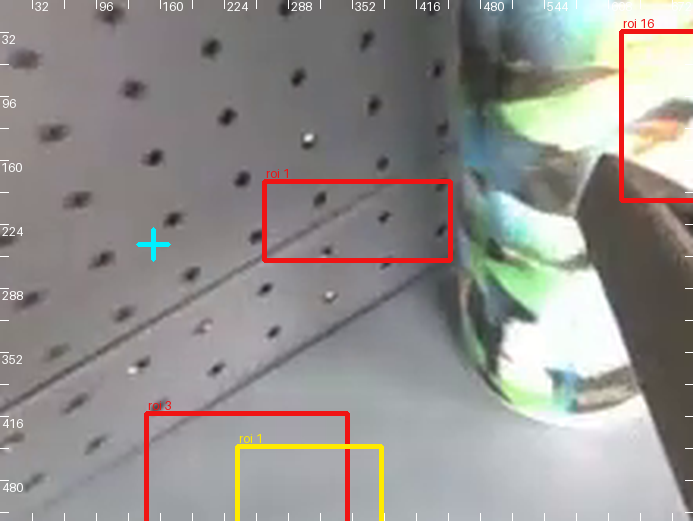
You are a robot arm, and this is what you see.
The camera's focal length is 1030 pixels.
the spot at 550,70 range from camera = 269 millimetres
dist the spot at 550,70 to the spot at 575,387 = 120 millimetres
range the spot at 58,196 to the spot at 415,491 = 155 millimetres
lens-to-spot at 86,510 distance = 340 millimetres
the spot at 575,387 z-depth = 349 millimetres
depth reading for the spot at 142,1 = 250 millimetres
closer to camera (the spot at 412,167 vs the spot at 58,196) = the spot at 58,196
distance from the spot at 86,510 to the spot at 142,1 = 178 millimetres
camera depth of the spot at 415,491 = 347 millimetres
